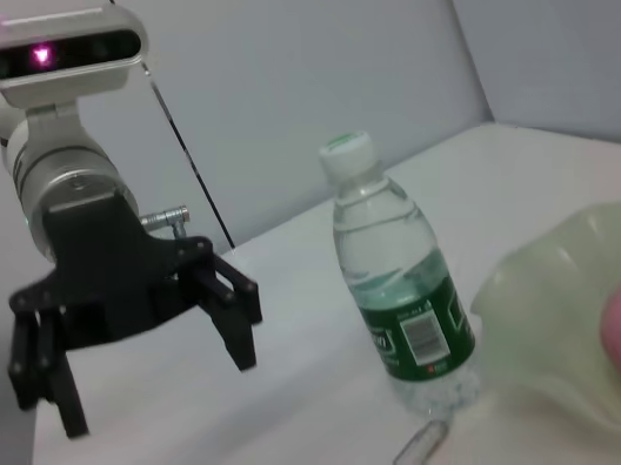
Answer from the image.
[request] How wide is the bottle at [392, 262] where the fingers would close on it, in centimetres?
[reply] It's about 5.7 centimetres across.
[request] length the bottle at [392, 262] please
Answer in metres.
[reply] Roughly 0.180 metres at its longest.
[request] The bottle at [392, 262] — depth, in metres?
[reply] 0.400 metres.
